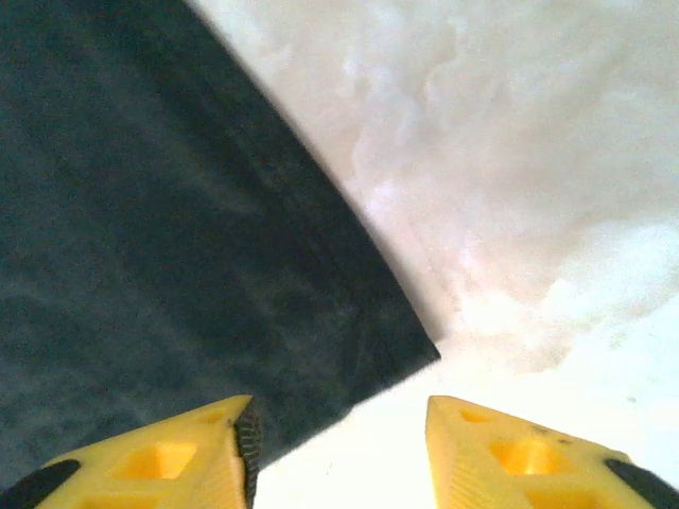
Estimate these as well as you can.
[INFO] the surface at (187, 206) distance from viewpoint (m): 0.177
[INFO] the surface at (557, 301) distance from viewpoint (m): 0.131
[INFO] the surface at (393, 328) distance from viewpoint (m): 0.152
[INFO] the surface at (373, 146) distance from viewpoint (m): 0.144
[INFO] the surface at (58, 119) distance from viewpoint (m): 0.195
